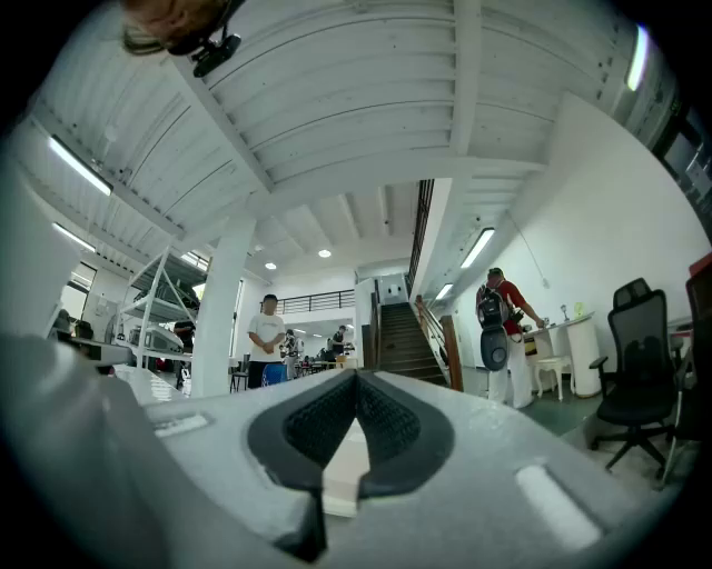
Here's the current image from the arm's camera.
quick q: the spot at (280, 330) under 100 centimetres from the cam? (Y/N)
N
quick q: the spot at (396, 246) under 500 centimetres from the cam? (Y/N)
N
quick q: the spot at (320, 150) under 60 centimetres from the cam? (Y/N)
N
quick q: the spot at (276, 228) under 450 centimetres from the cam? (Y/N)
N
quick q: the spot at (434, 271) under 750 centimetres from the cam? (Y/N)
Y
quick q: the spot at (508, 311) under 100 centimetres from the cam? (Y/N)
N
